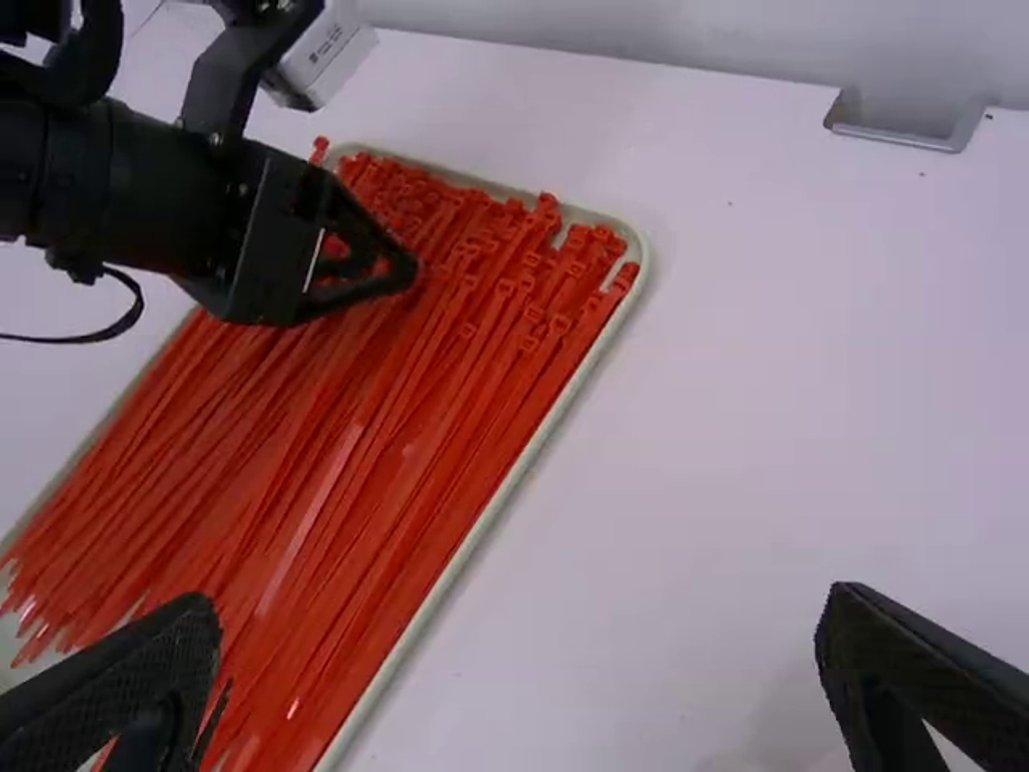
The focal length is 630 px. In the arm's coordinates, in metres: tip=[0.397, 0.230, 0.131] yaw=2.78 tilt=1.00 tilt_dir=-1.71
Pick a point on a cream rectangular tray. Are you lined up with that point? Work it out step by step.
Cream rectangular tray: pixel (487, 518)
Where the gripper would land if it went straight down: (671, 694)
Gap right in the picture ≈ -0.069 m
Gap up in the picture ≈ 0.072 m
Picture right, in the arm's axes = (cos(yaw), sin(yaw)) = (cos(2.78), sin(2.78)) = (-0.935, 0.354)
Picture up, in the arm's axes = (-sin(yaw), cos(yaw)) = (-0.354, -0.935)
Move = gap right · picture right + gap up · picture up = -0.069 · (-0.935, 0.354) + 0.072 · (-0.354, -0.935) = (0.039, -0.092) m
Goal = tip + move = (0.397, 0.230) + (0.039, -0.092) = (0.436, 0.138) m
Distance to move = √(0.039² + (-0.092)²) = 0.100 m
Lined up (within 0.02 m)? 0.100 ≥ 0.02, so no
